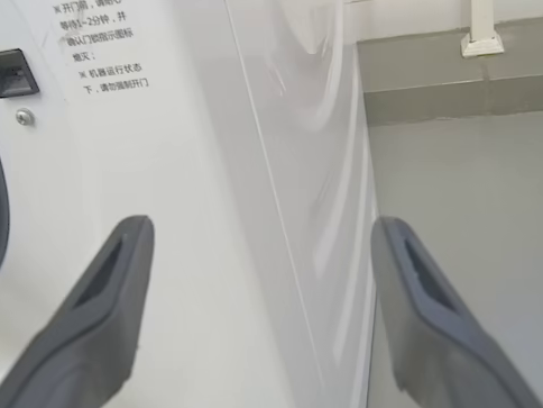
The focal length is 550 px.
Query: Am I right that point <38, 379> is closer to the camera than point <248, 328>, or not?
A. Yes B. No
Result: A. Yes
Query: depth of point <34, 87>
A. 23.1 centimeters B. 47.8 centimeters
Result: A. 23.1 centimeters
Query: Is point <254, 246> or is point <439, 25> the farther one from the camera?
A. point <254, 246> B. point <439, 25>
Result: B. point <439, 25>
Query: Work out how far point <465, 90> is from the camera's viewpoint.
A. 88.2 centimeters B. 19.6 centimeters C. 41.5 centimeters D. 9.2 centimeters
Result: A. 88.2 centimeters
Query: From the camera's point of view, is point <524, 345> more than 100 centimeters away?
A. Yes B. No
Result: B. No
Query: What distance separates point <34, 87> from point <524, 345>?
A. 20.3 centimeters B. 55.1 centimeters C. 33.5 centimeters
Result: B. 55.1 centimeters
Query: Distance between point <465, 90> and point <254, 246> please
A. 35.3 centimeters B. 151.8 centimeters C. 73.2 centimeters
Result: C. 73.2 centimeters
